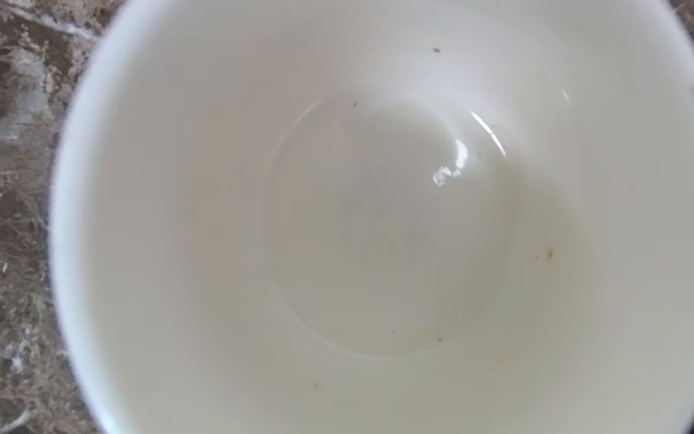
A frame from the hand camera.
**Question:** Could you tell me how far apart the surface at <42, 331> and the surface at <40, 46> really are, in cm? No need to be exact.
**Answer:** Approximately 11cm

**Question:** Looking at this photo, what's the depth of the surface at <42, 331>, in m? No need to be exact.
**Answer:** Approximately 0.19m

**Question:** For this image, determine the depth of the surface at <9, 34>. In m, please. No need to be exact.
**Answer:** Approximately 0.21m

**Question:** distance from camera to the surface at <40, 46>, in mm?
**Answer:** Approximately 208mm

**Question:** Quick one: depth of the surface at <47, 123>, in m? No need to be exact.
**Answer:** Approximately 0.20m

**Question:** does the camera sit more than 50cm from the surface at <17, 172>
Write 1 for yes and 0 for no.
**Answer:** 0

